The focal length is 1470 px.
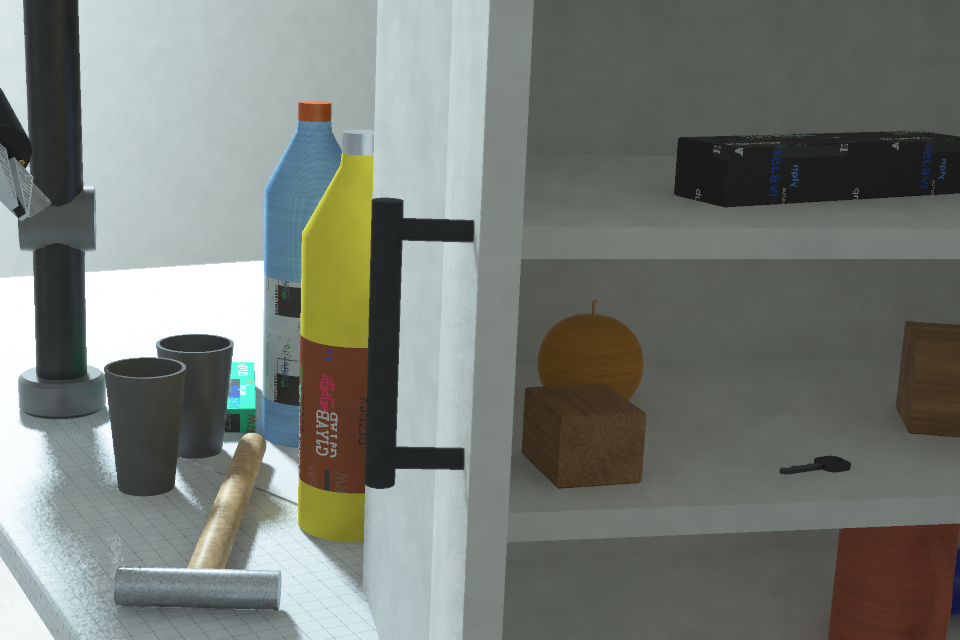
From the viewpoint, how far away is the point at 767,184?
0.820 metres

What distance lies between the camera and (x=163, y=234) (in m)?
4.625

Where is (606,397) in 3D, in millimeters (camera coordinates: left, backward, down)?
(-71, -822, 43)

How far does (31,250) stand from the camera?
1.387m

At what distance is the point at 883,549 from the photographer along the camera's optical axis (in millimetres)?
917

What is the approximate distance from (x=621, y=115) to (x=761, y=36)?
0.113 metres

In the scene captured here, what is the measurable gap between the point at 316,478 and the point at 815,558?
38.3cm

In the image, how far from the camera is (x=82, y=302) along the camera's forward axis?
1409 millimetres

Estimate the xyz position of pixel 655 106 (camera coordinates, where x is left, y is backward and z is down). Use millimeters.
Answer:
(-121, -1017, -148)

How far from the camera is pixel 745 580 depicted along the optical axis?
1058 mm

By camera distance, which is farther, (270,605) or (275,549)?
(275,549)

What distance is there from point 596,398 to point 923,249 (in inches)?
7.57

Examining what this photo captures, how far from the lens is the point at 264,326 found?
1.347m

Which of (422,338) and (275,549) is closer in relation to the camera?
(422,338)

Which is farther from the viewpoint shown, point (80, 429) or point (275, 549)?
point (80, 429)

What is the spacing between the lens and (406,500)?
2.838 ft

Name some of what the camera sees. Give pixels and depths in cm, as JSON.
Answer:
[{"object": "hammer", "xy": [210, 554], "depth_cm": 103.5}, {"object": "block", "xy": [583, 435], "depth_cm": 78.9}]

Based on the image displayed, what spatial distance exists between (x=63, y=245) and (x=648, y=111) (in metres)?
0.629
